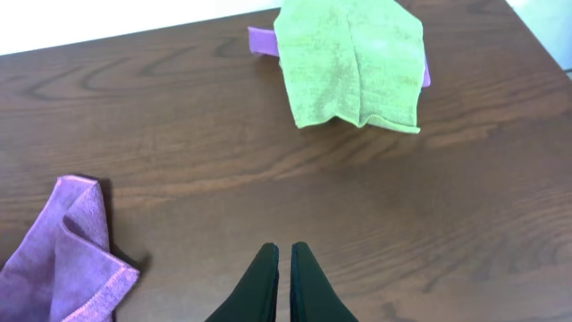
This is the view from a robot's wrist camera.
Figure out if the end effector must move up or down in its own image frame to point at the green cloth at (352, 52).
Up, in the camera frame.
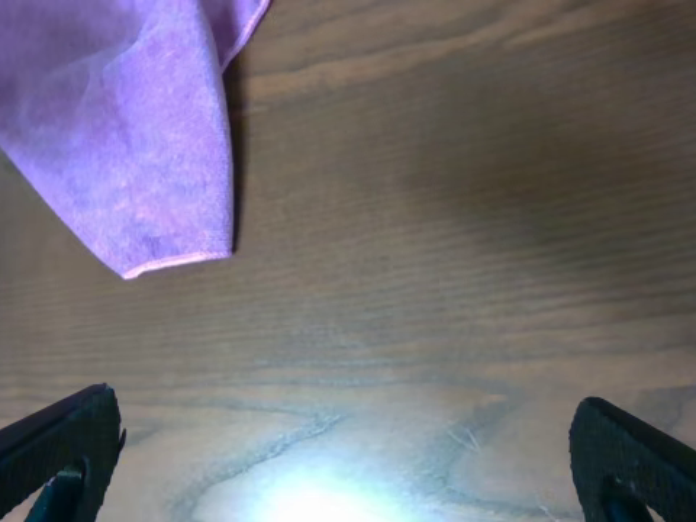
Figure out if the end effector must move up or down in its own image frame to point at the purple cloth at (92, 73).
Up, in the camera frame.
